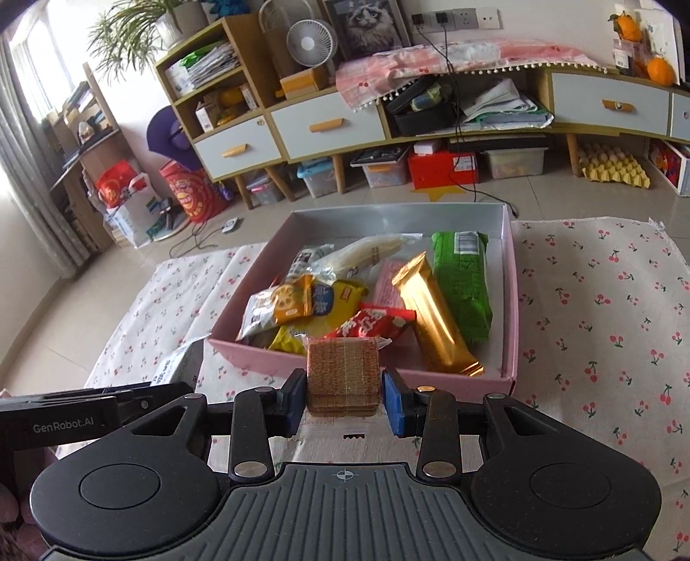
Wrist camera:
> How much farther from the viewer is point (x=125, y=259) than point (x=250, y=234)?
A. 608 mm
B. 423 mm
B
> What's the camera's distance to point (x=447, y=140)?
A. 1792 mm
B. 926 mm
B
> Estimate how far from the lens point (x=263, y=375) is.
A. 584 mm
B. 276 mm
B
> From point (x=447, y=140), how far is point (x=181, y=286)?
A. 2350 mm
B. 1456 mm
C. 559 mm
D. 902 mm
D
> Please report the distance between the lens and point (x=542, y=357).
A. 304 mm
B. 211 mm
B
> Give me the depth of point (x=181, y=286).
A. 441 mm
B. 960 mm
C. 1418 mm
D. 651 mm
A
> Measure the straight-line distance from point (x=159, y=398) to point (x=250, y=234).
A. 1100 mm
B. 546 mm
A
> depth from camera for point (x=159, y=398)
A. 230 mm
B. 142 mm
B
